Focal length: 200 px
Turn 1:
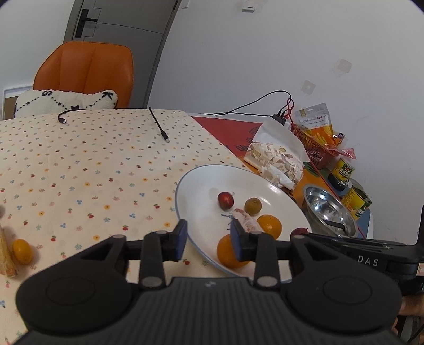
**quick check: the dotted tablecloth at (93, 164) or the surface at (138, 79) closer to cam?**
The dotted tablecloth at (93, 164)

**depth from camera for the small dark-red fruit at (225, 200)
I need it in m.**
Around 0.277 metres

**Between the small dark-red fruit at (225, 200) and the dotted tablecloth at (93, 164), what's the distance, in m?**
Around 0.211 metres

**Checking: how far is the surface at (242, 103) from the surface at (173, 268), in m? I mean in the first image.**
Around 0.970 metres

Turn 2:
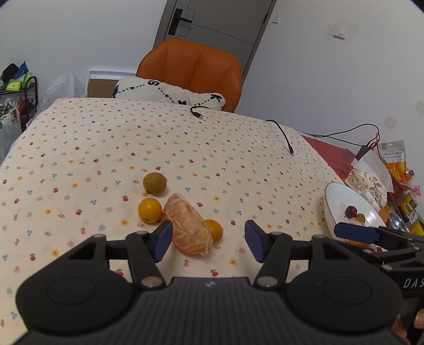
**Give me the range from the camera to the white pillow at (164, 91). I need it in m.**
Around 0.743 metres

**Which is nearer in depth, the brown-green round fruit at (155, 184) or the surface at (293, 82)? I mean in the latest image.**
The brown-green round fruit at (155, 184)

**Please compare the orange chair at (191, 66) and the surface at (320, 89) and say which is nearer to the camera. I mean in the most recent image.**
The orange chair at (191, 66)

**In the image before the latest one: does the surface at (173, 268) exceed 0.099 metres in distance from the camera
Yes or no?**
Yes

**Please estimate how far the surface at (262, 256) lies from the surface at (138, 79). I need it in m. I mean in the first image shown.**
Around 1.846 metres

